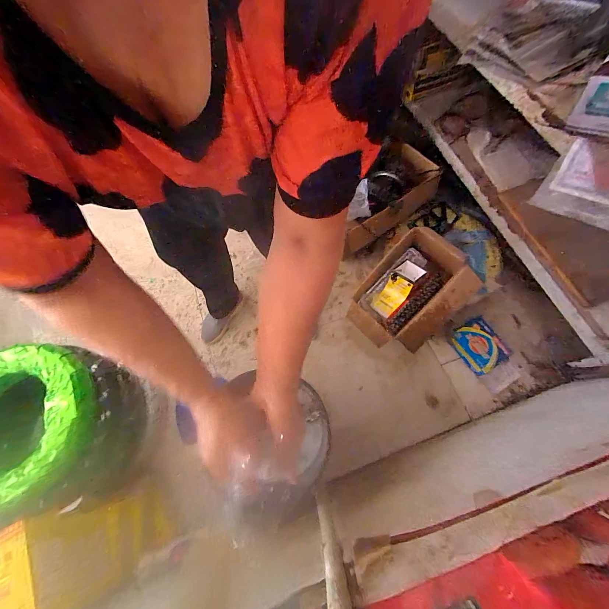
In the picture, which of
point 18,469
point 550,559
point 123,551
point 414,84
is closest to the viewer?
point 550,559

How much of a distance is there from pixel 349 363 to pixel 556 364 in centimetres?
73.9

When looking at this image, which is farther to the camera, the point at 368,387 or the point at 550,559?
the point at 368,387

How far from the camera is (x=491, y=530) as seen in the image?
34.8 centimetres

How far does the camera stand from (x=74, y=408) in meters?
0.716

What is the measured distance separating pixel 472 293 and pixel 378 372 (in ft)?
1.445

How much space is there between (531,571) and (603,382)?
92.8 centimetres

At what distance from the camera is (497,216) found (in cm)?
106.7

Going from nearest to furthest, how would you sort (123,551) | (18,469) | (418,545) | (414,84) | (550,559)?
(550,559)
(418,545)
(18,469)
(123,551)
(414,84)

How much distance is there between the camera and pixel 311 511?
92.6 centimetres

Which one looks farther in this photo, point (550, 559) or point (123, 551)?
point (123, 551)

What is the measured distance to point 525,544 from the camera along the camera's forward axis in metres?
0.299

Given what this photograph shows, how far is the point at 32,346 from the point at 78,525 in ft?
1.578

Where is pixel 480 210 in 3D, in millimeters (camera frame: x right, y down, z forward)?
(712, -379, 1122)

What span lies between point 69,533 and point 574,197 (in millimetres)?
1475

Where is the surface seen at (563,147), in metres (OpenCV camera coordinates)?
(0.680, -0.412, 0.728)

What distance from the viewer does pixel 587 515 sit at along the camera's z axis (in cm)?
31.1

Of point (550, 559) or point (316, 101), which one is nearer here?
point (316, 101)

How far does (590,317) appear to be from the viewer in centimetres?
87.8

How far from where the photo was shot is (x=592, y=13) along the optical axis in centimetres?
80.7

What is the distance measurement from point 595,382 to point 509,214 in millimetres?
629

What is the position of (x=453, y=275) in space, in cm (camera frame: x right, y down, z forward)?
(51.6, -9.9, 95.9)

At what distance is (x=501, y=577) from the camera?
275 millimetres
